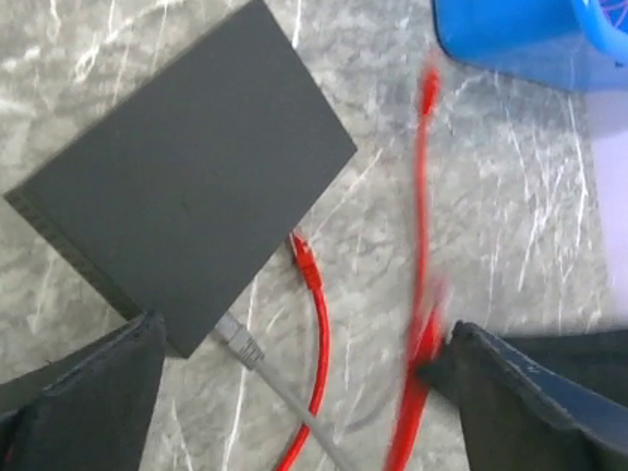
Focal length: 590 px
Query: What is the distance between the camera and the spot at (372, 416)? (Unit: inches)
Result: About 14.5in.
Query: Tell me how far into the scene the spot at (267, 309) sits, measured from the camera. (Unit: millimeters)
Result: About 322mm.
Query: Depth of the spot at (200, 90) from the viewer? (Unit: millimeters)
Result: About 276mm.
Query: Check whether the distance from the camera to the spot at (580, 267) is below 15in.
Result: No.
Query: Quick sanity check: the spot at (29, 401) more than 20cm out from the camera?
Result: No.
